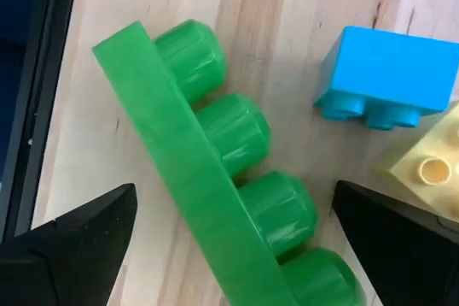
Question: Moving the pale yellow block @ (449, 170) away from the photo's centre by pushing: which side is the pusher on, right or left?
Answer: Left.

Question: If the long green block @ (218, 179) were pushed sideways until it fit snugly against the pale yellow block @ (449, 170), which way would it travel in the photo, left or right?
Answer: Right.

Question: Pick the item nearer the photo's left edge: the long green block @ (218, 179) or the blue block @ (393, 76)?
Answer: The long green block.

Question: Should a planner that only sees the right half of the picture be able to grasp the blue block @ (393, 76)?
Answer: Yes.

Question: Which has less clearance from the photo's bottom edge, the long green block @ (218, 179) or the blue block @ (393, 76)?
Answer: The long green block.

